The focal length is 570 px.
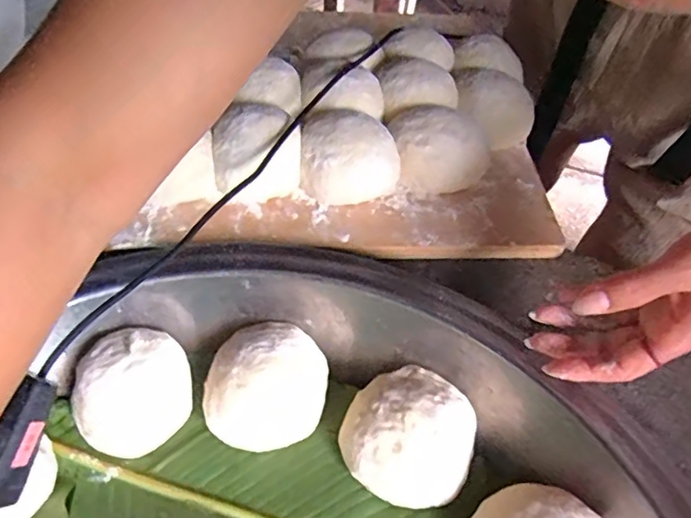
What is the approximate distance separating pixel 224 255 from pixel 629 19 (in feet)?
1.278

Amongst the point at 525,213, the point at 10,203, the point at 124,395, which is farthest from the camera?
the point at 525,213

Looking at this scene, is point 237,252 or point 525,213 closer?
point 237,252

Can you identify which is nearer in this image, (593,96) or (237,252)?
(237,252)

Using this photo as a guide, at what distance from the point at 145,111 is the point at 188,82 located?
20 millimetres

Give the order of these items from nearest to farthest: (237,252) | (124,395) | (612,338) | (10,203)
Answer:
(10,203), (612,338), (124,395), (237,252)

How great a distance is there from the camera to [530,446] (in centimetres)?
41.7

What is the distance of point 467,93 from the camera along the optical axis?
0.550 m

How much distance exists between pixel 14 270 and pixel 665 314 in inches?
13.61

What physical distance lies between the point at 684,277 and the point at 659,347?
0.165 ft

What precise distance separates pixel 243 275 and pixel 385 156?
0.517 feet

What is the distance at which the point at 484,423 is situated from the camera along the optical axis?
43.8cm

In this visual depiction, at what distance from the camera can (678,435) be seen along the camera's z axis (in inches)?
15.93

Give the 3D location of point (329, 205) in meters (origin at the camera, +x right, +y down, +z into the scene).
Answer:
(-0.014, -0.048, 0.501)

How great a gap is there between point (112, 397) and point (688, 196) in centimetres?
53.6

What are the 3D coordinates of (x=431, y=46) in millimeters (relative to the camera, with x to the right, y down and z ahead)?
(89, -220, 586)

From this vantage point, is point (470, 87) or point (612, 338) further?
point (470, 87)

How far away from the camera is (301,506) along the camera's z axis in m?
0.407

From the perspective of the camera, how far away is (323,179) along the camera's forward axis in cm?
47.8

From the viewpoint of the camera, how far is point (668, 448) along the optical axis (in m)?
0.396

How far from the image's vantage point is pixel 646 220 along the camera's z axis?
0.596 metres

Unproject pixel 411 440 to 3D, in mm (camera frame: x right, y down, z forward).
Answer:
(46, 128, 401)

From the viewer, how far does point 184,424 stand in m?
0.444
